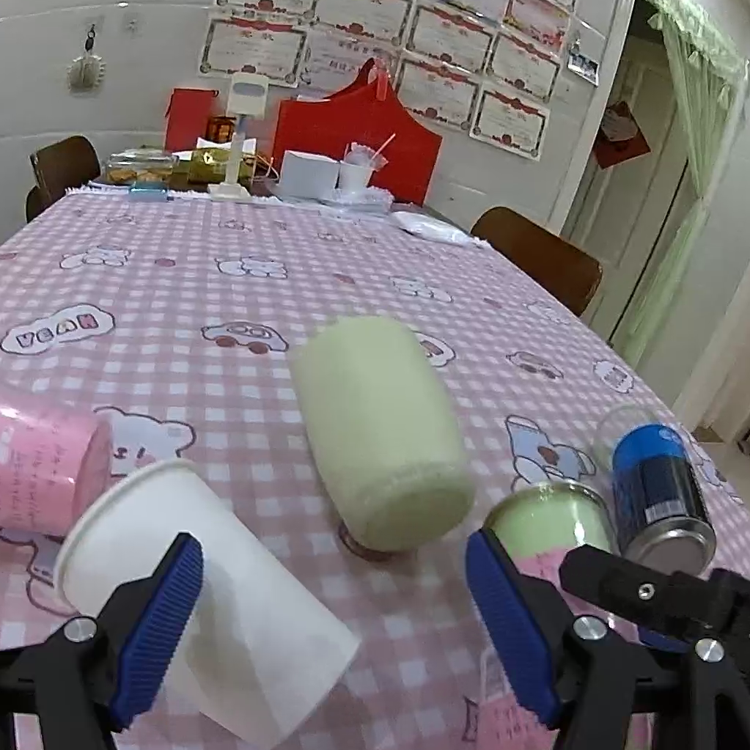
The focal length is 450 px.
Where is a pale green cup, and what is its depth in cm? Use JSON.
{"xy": [379, 415], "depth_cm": 19.9}
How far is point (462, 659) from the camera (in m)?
0.180
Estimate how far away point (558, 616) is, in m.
0.078
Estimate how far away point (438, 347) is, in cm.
41.7
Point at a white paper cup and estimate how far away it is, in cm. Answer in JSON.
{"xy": [261, 656], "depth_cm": 11.4}
